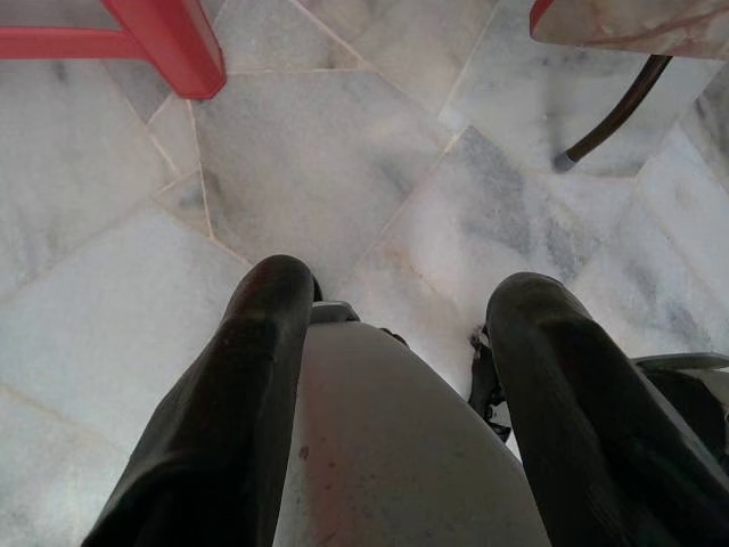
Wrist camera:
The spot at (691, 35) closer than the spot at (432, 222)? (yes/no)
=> Yes.
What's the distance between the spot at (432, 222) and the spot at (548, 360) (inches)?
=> 23.0 inches.
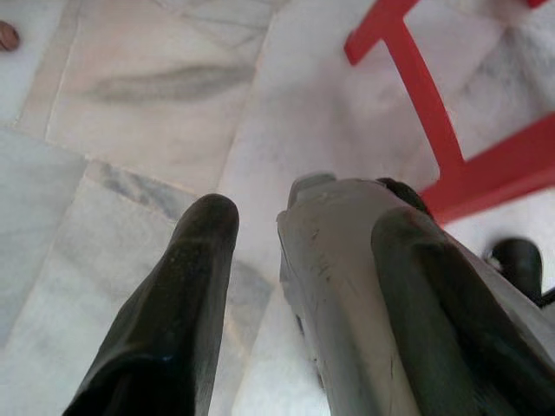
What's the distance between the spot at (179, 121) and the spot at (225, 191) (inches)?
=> 5.3 inches.
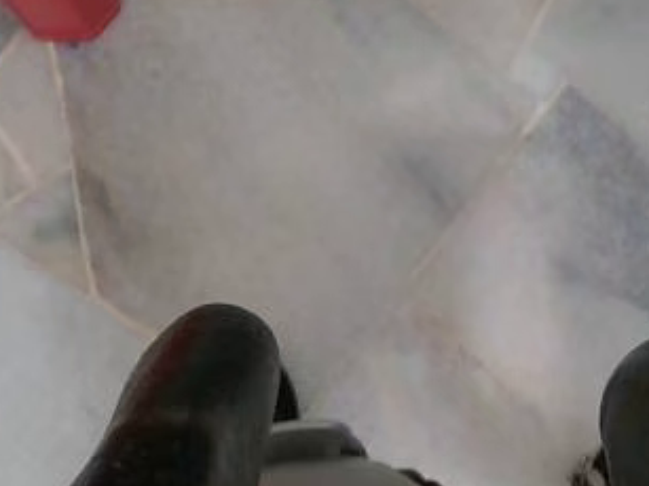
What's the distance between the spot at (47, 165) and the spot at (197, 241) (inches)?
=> 4.5 inches.
